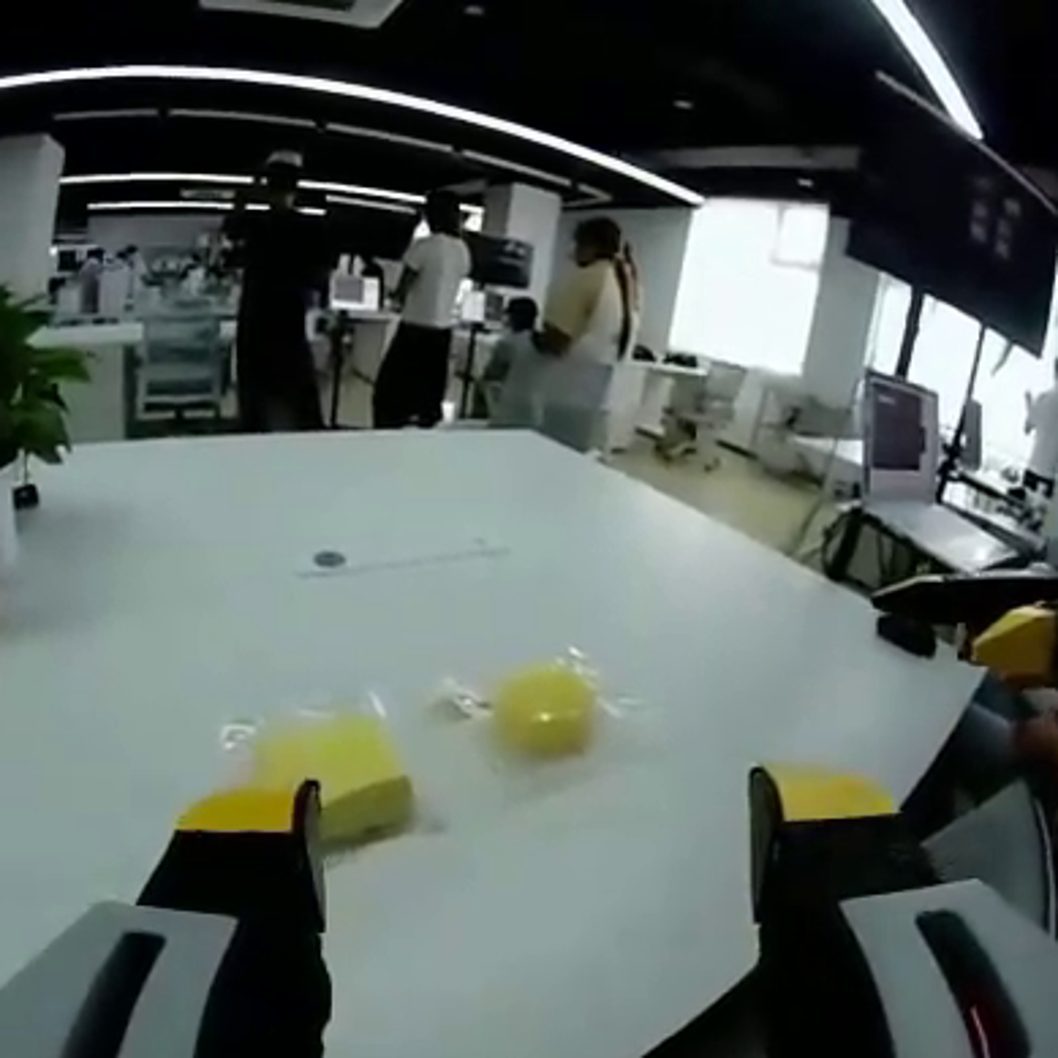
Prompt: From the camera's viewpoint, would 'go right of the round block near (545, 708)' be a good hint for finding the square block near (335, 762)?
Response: No.

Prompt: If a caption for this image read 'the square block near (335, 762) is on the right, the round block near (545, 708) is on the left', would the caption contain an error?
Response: Yes.

